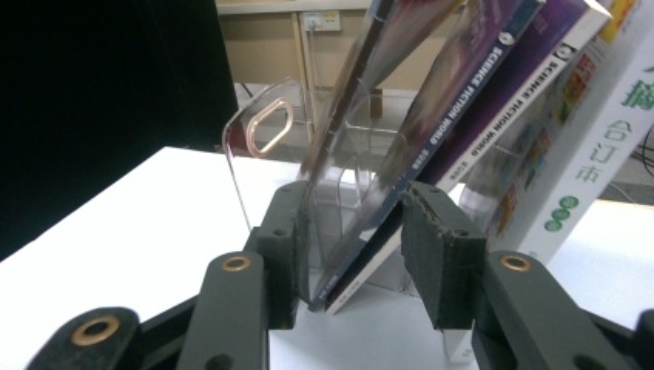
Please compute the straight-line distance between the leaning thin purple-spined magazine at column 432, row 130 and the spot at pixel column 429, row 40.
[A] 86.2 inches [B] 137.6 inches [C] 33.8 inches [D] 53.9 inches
D

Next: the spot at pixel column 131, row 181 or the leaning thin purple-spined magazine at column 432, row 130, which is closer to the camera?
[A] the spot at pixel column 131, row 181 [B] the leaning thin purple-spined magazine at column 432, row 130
B

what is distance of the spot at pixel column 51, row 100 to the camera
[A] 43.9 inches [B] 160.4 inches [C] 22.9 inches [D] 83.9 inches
A

